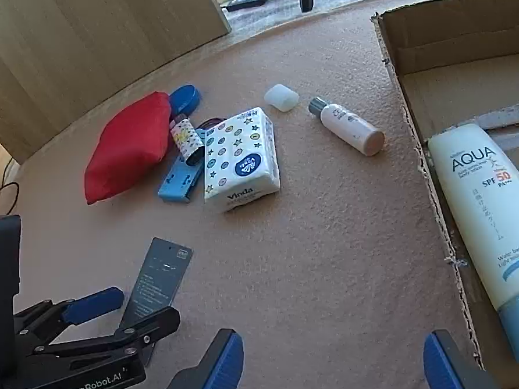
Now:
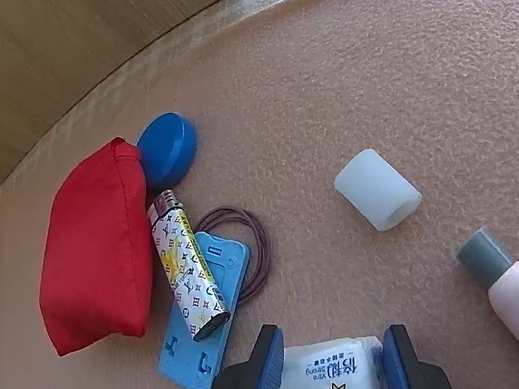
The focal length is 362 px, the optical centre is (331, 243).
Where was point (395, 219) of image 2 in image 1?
[287, 105]
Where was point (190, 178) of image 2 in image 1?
[194, 113]
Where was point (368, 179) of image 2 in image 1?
[277, 92]
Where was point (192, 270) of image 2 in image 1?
[192, 135]
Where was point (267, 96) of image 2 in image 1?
[240, 76]
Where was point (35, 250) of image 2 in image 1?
[64, 182]
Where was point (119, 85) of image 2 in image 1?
[149, 81]
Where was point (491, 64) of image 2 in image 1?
[342, 52]
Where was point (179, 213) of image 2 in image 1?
[188, 120]
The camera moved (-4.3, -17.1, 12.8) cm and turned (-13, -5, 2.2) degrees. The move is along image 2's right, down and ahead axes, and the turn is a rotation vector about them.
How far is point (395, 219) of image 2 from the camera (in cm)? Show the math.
Match in image 1: (287, 105)
Lens distortion: too large to triangulate
Depth ≈ 13.6 cm
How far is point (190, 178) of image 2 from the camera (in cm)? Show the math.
Match in image 1: (194, 113)
Lens distortion: too large to triangulate
Depth ≈ 19.0 cm
